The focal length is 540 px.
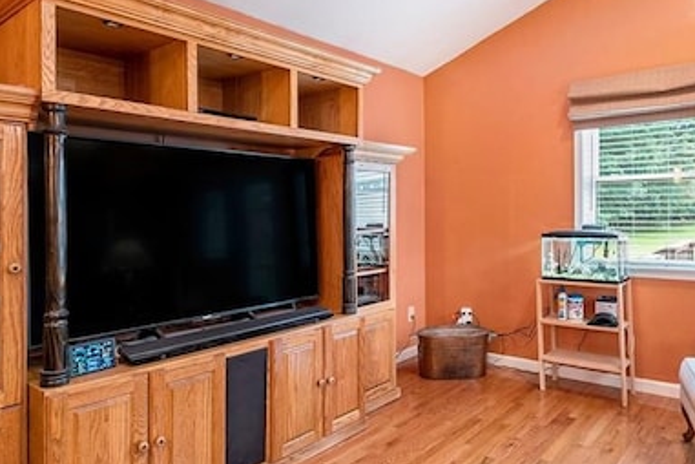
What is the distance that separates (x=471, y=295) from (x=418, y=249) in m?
0.59

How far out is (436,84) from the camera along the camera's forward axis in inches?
177

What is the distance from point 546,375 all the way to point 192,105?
3.06 meters

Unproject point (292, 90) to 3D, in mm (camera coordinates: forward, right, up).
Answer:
(2836, -271, 737)

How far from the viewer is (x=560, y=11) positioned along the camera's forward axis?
148 inches

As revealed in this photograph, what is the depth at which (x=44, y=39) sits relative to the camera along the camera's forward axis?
1991 mm

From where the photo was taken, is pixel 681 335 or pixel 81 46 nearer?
pixel 81 46

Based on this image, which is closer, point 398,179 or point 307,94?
point 307,94

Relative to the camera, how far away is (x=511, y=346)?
13.6 feet

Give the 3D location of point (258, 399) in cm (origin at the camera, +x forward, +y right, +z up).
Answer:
(264, -41, -79)

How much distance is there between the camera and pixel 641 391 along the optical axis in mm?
3503

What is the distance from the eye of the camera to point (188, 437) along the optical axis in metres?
2.37

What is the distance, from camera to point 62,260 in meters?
2.06

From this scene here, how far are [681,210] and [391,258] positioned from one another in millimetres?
1979

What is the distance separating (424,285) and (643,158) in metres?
2.02

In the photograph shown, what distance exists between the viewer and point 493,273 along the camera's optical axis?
4.22 m

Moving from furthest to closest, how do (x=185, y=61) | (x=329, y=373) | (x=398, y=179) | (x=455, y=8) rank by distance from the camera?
(x=398, y=179) → (x=455, y=8) → (x=329, y=373) → (x=185, y=61)

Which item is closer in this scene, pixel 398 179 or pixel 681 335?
pixel 681 335

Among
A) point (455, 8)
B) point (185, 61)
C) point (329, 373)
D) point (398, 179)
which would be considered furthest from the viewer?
point (398, 179)

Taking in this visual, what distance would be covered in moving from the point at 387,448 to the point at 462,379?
48.7 inches

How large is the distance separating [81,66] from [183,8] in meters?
0.61

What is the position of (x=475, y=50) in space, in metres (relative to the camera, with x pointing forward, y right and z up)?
(4.24, 1.05, 1.47)

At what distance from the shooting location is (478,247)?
4.29 m
